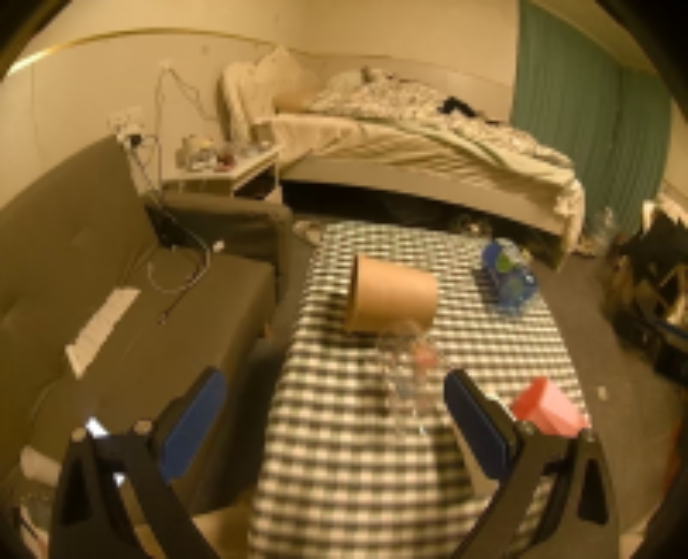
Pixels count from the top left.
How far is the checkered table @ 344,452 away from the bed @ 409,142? Approximately 130.7 centimetres.
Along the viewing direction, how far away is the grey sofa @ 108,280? Approximately 58.7 centimetres.
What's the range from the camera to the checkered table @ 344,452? Approximately 20.7 centimetres.
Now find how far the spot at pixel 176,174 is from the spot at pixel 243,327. Approximately 78.7 centimetres.
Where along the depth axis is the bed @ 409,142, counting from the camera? Approximately 110.2 centimetres.
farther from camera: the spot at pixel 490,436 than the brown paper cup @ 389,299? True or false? False.
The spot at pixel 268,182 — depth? Approximately 124.2 centimetres.
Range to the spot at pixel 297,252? Approximately 127.6 centimetres.
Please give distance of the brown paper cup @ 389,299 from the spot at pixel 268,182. Approximately 121.0 centimetres.
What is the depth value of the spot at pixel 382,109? Approximately 112.6 centimetres.
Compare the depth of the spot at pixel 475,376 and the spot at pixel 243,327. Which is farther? The spot at pixel 243,327.
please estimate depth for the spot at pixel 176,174 Approximately 89.2 centimetres.
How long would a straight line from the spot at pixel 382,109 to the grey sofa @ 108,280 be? Approximately 143.0 centimetres.
